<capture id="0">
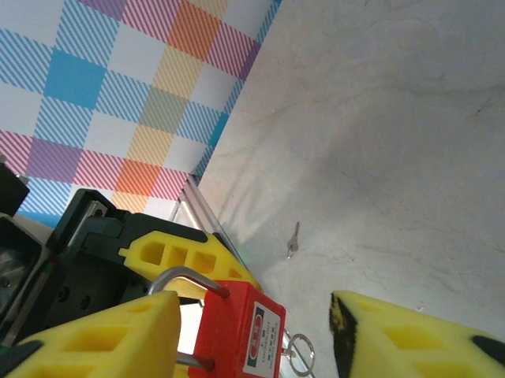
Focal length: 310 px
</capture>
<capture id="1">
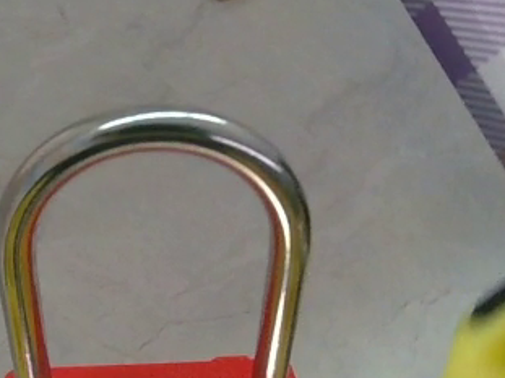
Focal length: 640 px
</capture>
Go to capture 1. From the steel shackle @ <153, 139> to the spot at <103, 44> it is forty-one centimetres.
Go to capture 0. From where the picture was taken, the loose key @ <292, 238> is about forty-six centimetres away.
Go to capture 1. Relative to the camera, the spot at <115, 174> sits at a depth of forty centimetres.
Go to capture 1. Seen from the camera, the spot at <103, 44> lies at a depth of forty-four centimetres.
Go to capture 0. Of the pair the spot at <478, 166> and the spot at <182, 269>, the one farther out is the spot at <478, 166>.
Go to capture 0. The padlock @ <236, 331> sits twelve centimetres from the camera.
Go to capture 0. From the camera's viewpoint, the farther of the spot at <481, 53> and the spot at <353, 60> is the spot at <353, 60>.
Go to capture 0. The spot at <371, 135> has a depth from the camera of thirty-nine centimetres.
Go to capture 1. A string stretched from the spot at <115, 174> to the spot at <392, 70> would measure thirty-one centimetres.
